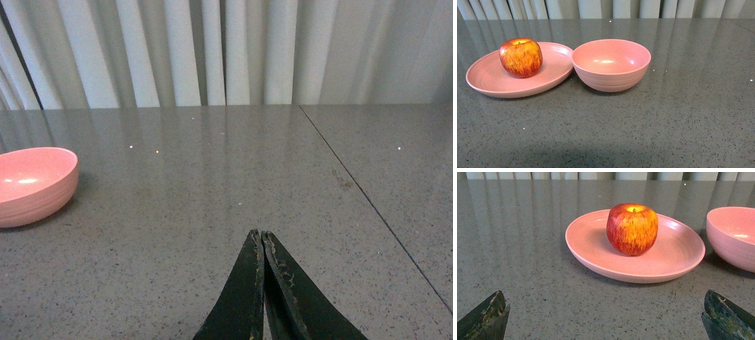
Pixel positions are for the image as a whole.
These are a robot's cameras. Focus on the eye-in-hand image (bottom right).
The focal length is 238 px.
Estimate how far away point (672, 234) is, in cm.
37.3
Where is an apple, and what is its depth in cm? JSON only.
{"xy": [632, 229], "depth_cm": 30.2}
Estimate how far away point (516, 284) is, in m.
0.289
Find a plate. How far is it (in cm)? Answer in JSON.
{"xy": [591, 252], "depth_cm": 34.3}
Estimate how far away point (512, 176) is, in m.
0.718
